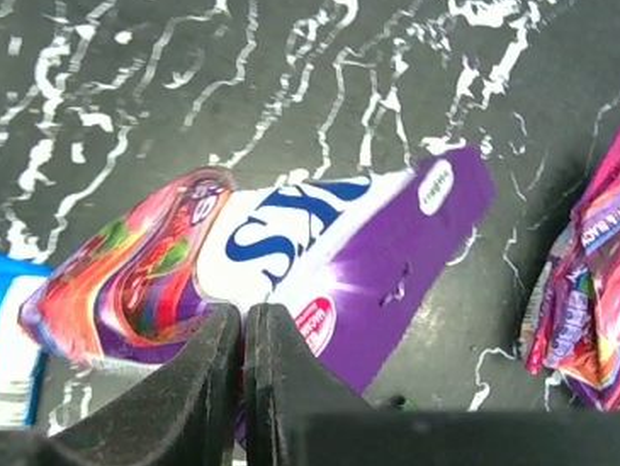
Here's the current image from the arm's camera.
Q: distance between the surface at (165,437) and the surface at (238,85), in mm? Number only.

310

From where this photo was taken, how far away is the surface at (238,85), in mm? Number only.

363

does the surface at (165,437) sit further than 30 mm away from the lens
(yes/no)

Yes

What's the camera's distance to the surface at (247,36), in mm? Number only.

365

I want to know how far the surface at (247,36) is from the surface at (440,19). Answer in mm. Number only.

107

What's the range from the camera to the surface at (440,19), in mm? Number only.

371

